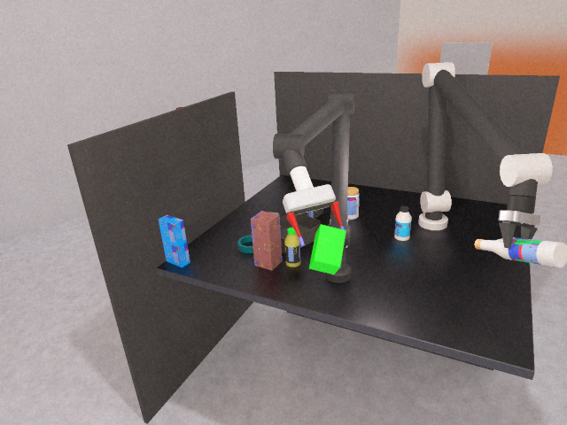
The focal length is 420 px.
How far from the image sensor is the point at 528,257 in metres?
1.043

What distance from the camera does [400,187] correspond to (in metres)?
2.010

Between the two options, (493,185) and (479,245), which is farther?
(493,185)

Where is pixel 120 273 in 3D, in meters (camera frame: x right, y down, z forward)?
(-0.659, 0.245, 1.696)

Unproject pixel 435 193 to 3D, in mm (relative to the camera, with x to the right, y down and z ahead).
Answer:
(580, -73, 1606)

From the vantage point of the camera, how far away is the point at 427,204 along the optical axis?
160.5 cm

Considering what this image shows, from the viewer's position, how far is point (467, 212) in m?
1.774

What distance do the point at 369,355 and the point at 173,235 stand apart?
1.421 m

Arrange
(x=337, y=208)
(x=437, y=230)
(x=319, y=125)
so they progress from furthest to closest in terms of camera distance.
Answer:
(x=437, y=230) > (x=319, y=125) > (x=337, y=208)

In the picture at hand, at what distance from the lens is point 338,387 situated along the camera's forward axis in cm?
214.1

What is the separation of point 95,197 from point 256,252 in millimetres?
628

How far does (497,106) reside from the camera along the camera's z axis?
5.535 ft

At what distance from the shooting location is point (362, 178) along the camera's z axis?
2077 millimetres

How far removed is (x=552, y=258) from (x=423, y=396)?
134.1cm

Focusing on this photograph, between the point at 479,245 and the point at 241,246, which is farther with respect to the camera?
the point at 241,246

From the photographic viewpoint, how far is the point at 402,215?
1.551 m

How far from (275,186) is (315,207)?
1145mm
